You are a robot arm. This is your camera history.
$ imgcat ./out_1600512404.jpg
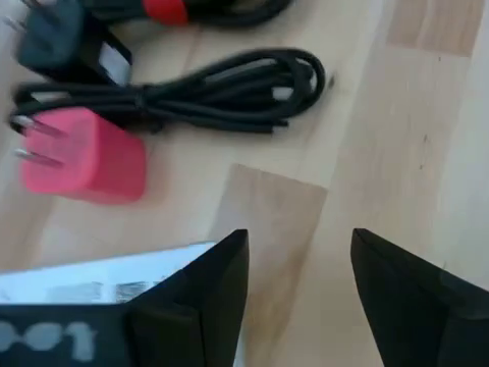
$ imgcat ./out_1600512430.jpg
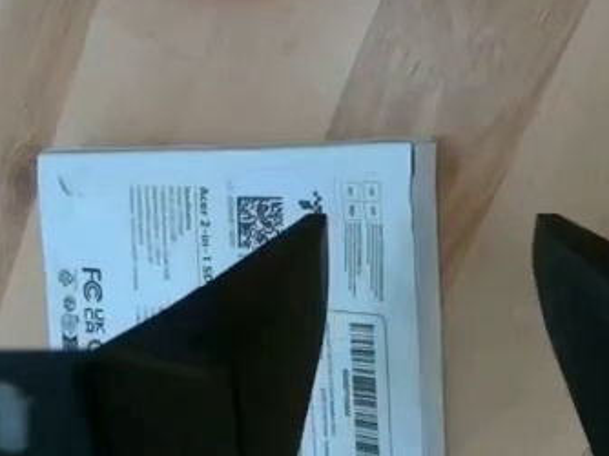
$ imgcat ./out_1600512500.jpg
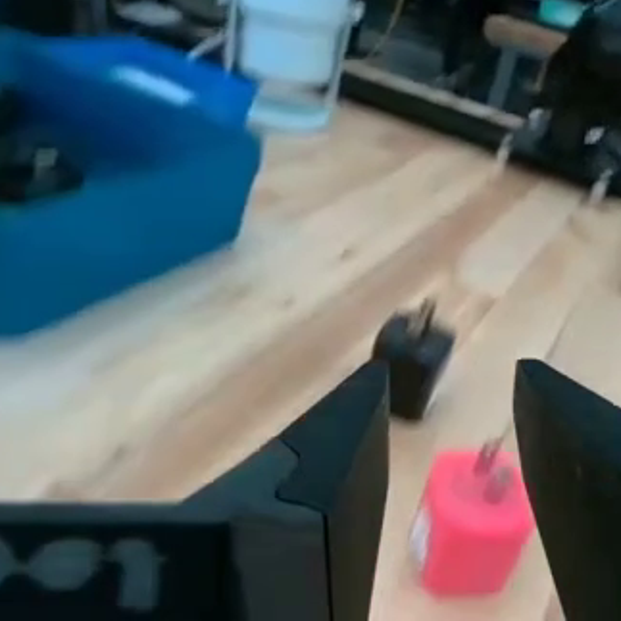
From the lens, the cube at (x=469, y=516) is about 21.6 centimeters away.
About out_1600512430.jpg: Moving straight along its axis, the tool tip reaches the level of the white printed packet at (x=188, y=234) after 3.3 centimeters.
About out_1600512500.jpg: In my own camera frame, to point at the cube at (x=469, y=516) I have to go down.
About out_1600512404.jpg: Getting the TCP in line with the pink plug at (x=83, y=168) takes 8.4 centimeters left and 1.9 centimeters up.
